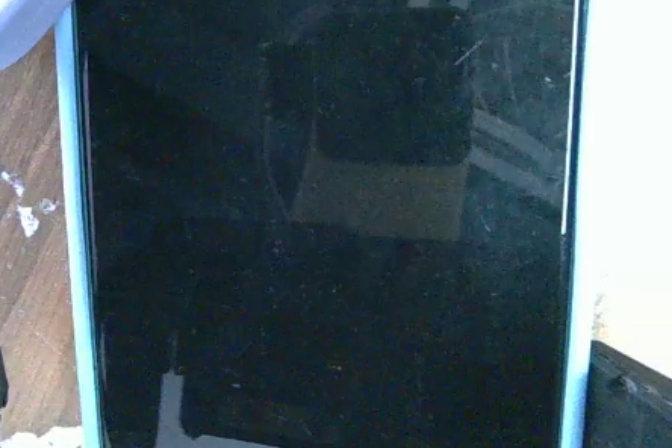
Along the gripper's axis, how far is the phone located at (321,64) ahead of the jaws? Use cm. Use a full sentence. The approach depth from the fingertips to the phone located at (321,64) is about 1.3 cm.
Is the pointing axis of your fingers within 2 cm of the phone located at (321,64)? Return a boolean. false
